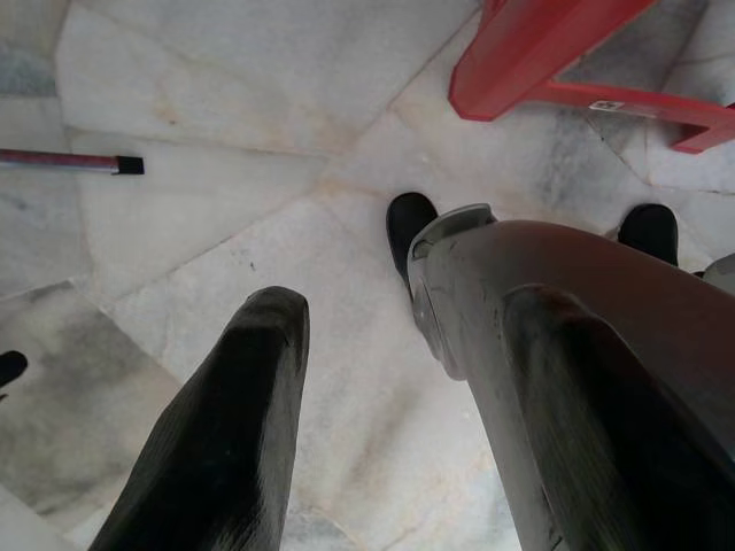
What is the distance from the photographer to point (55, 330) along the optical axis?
0.647 metres

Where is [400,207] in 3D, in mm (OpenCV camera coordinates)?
(37, -90, 604)

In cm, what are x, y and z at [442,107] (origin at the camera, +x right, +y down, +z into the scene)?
(9.1, -21.7, 59.7)

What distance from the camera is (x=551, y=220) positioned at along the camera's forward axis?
62.0 cm

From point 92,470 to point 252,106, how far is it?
57.0 cm

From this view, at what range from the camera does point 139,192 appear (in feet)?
2.019

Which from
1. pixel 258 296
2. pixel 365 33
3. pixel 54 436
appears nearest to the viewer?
pixel 258 296

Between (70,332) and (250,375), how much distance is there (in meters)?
0.710

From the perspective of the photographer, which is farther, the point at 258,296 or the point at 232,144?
the point at 232,144

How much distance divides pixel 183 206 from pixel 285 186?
0.456 ft

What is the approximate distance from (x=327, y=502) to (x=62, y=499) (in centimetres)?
39.5

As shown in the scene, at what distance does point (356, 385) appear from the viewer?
65.2 cm

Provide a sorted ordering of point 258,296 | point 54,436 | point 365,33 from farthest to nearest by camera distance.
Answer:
point 54,436
point 365,33
point 258,296

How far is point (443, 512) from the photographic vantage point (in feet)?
2.228

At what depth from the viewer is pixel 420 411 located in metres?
0.656

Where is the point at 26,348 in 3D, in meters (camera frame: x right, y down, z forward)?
(-0.484, 0.100, 0.651)

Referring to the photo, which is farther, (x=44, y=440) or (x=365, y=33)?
(x=44, y=440)

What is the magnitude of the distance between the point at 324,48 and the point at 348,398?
1.527ft

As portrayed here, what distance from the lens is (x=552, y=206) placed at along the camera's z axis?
2.022 feet

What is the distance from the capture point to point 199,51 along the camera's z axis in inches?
23.14

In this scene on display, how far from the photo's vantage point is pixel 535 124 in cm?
59.9

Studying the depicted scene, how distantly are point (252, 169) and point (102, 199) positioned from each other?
0.205 meters
